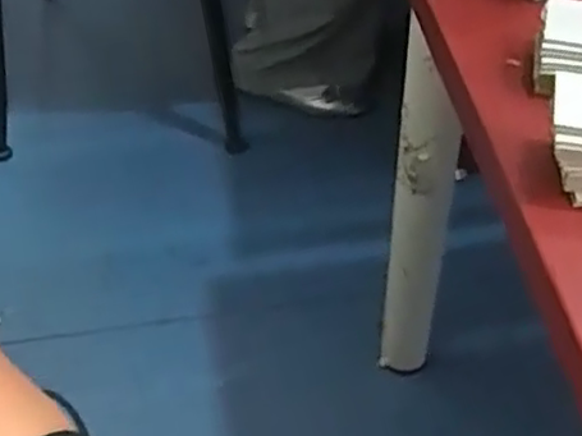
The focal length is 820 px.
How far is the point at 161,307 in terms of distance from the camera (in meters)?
1.230

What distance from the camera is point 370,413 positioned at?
115.3cm

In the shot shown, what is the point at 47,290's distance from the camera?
1.247 meters

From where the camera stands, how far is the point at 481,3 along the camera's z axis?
0.426 m

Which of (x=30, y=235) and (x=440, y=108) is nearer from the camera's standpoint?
(x=440, y=108)

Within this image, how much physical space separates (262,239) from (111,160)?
303 millimetres

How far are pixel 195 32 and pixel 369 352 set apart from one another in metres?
0.963

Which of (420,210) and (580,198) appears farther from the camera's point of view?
(420,210)

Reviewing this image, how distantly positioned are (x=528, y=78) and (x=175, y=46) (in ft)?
5.181

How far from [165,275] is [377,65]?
1.671 ft

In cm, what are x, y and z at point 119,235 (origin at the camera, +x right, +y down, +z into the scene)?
(-26.8, 2.7, 128.9)

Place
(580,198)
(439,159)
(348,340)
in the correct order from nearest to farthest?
(580,198) < (439,159) < (348,340)

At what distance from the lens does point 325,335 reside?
119.4 cm

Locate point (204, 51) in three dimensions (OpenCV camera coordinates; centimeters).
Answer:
(-20.2, -38.8, 188.7)

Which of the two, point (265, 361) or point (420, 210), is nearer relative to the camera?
point (420, 210)

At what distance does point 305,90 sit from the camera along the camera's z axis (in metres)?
1.439

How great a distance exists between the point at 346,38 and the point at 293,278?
1.347 ft

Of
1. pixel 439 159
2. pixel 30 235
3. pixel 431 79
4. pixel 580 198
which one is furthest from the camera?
pixel 30 235

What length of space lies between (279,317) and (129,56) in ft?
3.105

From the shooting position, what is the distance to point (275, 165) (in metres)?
1.363

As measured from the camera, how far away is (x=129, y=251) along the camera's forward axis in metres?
1.272

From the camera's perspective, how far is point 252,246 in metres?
1.267

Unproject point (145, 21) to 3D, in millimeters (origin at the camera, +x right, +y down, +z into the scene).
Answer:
(-325, -440, 1806)
